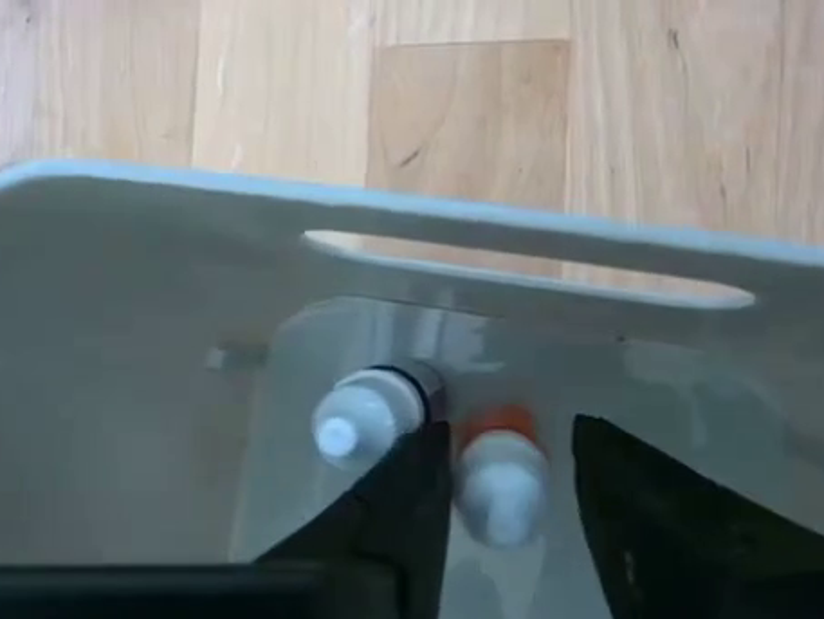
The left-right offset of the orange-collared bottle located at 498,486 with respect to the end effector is 0.3 cm to the left.
